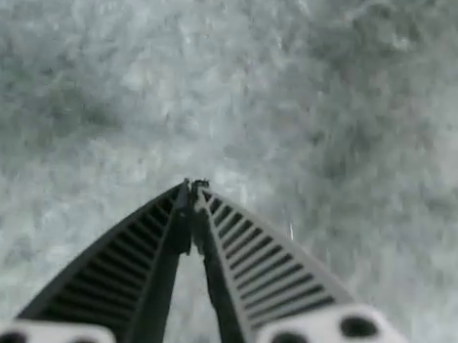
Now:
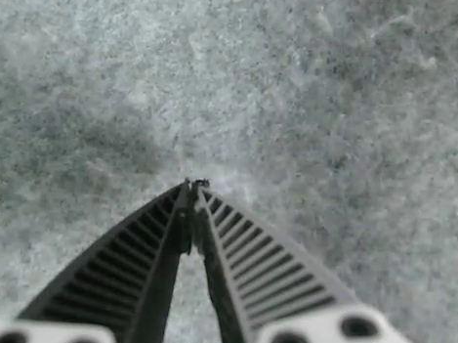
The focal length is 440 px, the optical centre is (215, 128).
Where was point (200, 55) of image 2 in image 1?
[189, 38]
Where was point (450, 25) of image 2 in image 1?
[426, 6]
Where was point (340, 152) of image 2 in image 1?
[318, 127]
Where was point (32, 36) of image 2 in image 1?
[36, 24]
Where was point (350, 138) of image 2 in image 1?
[327, 114]
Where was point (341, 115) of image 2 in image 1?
[319, 93]
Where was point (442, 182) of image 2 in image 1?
[413, 154]
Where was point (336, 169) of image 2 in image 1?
[315, 143]
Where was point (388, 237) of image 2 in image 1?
[361, 206]
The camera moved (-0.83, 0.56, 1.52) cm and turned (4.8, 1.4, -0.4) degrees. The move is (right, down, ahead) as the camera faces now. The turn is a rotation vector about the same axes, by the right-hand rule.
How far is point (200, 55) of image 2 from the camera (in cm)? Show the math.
In image 1: (189, 38)
Lens distortion: small
Corrected for the turn = (189, 38) rotated by (-4.8, -1.4, 0.4) degrees = (179, 76)
Parallax in x = 179 - 200 = -21 px
Pixels from centre = 179 - 215 = -36 px
Depth = (focal length · move right - pixels from centre · move ahead) / parallax = (440 · (-0.83) - (-36) · 1.52) / (-21) = (-365.2 - (-54.72)) / (-21) = -310.48 / (-21) = 14.8 cm
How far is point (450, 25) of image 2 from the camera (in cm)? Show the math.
In image 1: (426, 6)
Lens distortion: small
Corrected for the turn = (426, 6) rotated by (-4.8, -1.4, 0.4) degrees = (410, 47)
Parallax in x = 410 - 450 = -40 px
Pixels from centre = 410 - 215 = 195 px
Depth = (focal length · move right - pixels from centre · move ahead) / parallax = (440 · (-0.83) - 195 · 1.52) / (-40) = (-365.2 - 296.4) / (-40) = -661.6 / (-40) = 16.5 cm
